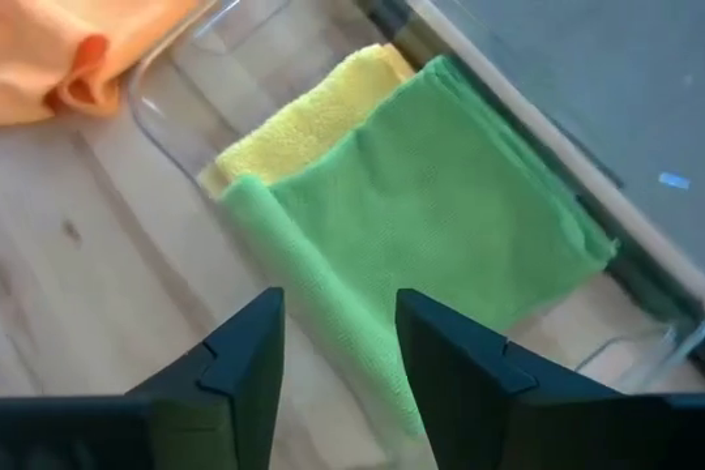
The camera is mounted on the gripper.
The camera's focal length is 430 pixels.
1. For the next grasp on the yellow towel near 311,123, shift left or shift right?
left
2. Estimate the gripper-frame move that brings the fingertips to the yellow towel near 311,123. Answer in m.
left 0.010 m, up 0.025 m, forward 0.194 m
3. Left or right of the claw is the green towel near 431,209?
right
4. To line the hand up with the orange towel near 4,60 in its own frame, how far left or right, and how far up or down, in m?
left 0.257 m, up 0.067 m
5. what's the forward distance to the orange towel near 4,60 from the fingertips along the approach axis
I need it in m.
~0.267 m
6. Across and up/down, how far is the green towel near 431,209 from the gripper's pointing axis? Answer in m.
right 0.061 m, down 0.020 m
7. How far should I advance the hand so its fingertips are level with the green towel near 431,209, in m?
~0.146 m
